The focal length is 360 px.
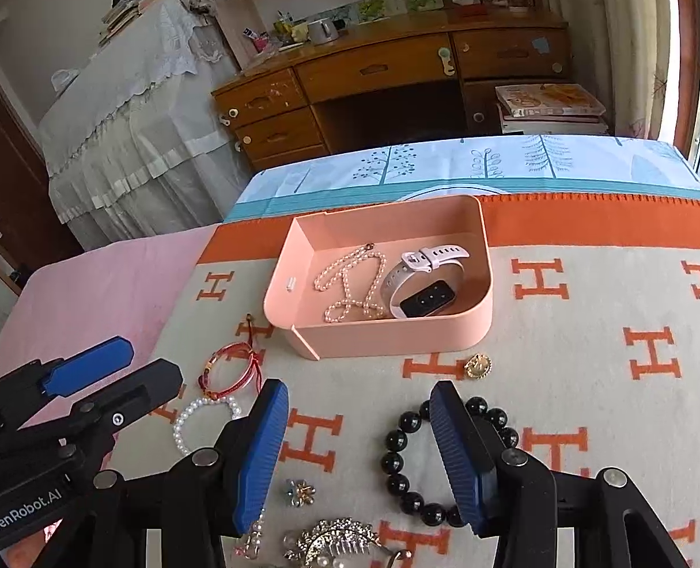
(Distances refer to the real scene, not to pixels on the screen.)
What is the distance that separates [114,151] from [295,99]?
91.9 cm

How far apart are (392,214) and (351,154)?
0.232m

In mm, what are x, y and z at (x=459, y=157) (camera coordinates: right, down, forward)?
(139, -165, 419)

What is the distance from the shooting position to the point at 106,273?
87.2 centimetres

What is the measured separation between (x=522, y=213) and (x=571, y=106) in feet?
1.859

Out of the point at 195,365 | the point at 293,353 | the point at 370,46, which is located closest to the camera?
the point at 293,353

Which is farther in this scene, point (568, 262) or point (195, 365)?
point (195, 365)

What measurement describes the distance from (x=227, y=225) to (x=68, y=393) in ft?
1.234

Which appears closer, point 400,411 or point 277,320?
point 400,411

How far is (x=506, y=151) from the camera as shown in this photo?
0.401 meters

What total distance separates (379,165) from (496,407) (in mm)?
357

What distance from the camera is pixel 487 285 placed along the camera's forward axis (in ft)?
0.810

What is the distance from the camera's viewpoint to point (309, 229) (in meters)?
0.355

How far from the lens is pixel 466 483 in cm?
7.3

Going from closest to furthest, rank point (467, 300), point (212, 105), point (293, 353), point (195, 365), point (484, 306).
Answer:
point (484, 306) < point (467, 300) < point (293, 353) < point (195, 365) < point (212, 105)

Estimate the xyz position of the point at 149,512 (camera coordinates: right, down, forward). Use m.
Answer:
(-0.047, 0.052, 0.059)

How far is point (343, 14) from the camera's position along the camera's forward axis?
121.5 cm

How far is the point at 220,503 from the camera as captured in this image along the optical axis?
64mm

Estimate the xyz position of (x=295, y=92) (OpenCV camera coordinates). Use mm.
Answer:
(-184, -645, 1055)

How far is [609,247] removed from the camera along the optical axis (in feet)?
0.850

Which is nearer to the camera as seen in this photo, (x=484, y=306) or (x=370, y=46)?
(x=484, y=306)

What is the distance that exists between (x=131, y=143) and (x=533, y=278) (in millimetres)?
1583

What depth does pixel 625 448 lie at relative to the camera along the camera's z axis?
0.159 meters
